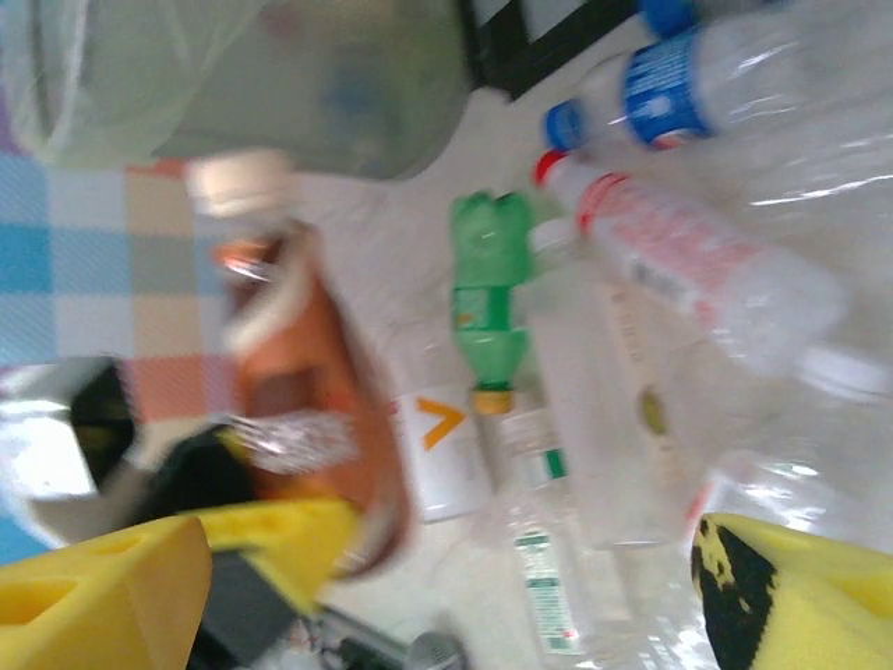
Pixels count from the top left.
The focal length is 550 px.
Of the green bottle located at (489, 293) and the held bottle located at (300, 405), the fingertips are closer to the held bottle.
